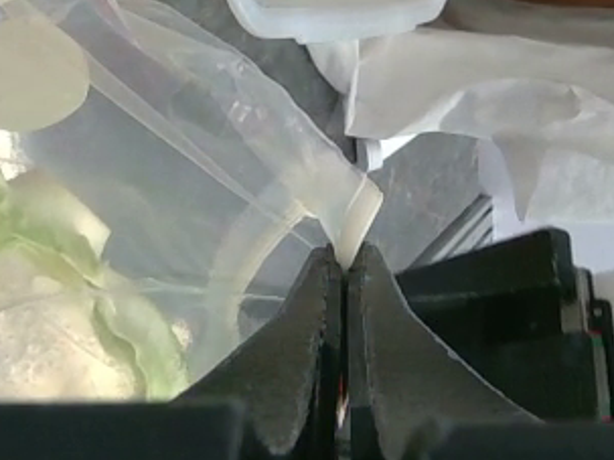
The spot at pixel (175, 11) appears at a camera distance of 46.7 cm.
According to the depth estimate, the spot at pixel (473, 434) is 3.4 cm from the camera.
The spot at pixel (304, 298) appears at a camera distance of 11.5 cm.
